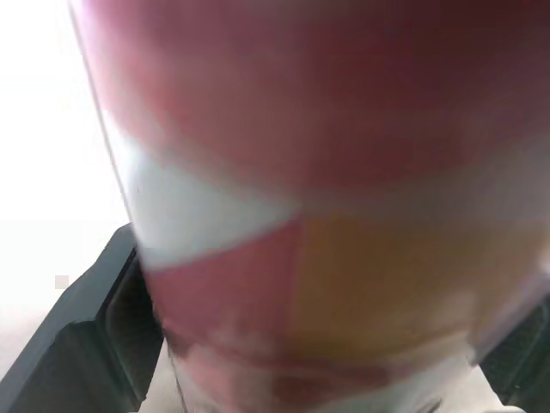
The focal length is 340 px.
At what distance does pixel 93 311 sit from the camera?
0.185 feet

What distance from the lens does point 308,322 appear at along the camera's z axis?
0.055 meters

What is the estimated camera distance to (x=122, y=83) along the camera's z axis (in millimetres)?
65

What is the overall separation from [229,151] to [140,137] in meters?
0.022

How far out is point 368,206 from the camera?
0.051 metres

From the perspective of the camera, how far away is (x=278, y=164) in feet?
0.163

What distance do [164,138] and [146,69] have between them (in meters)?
0.013

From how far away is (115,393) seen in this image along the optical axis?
62 mm

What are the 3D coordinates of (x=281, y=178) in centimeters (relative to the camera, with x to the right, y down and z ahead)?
(0.1, -0.4, 5.0)

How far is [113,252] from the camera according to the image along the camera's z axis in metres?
0.068

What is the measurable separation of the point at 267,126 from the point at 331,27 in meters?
0.018

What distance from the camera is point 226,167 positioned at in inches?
2.08

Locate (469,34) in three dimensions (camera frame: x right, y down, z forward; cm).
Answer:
(2.6, -2.3, 4.5)

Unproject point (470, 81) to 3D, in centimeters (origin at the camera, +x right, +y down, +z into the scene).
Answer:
(2.8, -1.8, 4.8)

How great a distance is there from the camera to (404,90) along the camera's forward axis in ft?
0.152

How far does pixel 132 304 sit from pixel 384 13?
6.5 cm

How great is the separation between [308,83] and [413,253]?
0.101 feet
